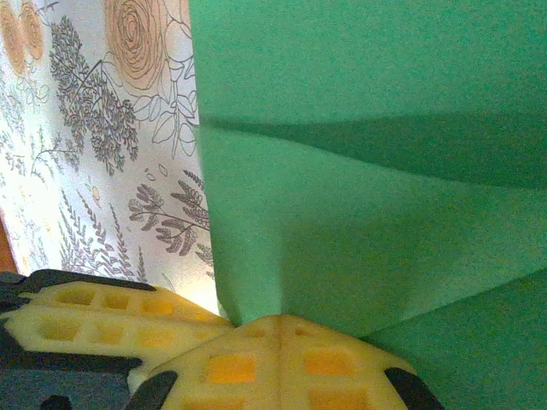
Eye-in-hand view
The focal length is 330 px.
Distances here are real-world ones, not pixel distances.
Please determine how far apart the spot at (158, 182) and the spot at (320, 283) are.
7.3 cm
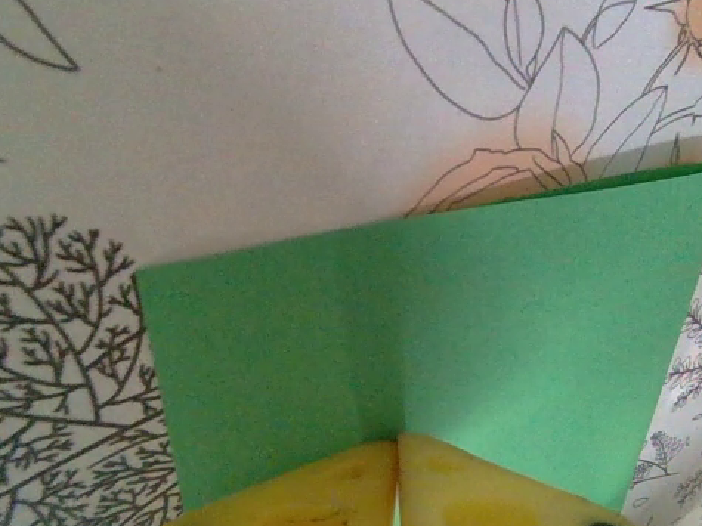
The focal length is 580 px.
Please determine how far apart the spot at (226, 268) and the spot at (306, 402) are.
2.4 cm
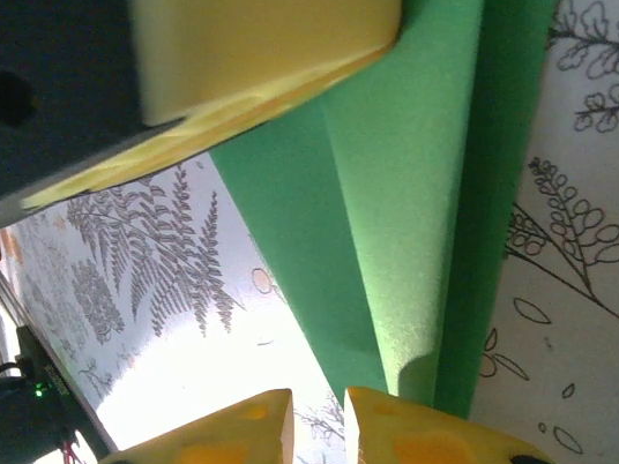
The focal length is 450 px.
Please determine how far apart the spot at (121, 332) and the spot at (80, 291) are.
5.8 cm
